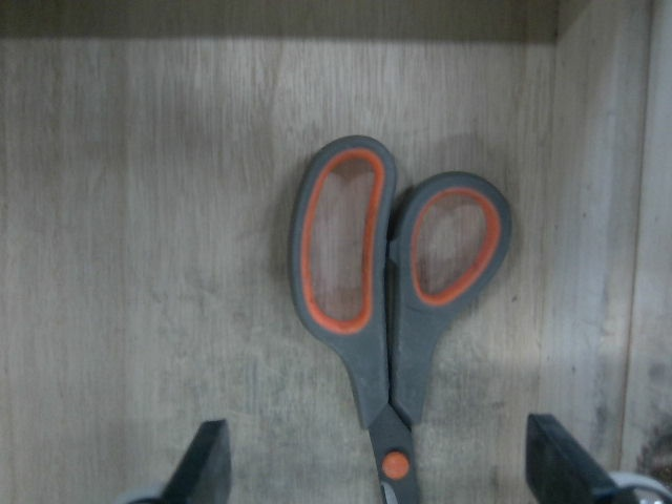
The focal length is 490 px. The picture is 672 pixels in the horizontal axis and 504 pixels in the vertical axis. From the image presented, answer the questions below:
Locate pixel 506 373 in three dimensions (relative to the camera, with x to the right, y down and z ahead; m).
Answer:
(0.065, 0.046, 0.187)

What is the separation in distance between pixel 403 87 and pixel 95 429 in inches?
6.63

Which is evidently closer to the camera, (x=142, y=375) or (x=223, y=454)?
(x=223, y=454)

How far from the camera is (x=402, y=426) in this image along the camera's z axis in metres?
0.18

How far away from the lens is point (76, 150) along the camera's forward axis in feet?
0.56

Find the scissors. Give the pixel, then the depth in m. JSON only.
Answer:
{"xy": [393, 285], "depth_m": 0.176}

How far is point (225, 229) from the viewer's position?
0.18 meters

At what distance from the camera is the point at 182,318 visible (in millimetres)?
178

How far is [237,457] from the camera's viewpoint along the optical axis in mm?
185

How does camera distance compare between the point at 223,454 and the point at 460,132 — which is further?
the point at 460,132

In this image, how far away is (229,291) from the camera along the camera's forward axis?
0.583 ft

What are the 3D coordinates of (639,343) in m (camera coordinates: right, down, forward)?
(0.089, 0.026, 0.142)

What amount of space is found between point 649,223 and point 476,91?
2.79 inches

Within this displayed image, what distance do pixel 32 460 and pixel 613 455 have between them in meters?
0.20

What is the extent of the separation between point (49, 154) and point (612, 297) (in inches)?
7.62

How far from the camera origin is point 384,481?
0.18 metres

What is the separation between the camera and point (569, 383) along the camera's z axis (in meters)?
0.17
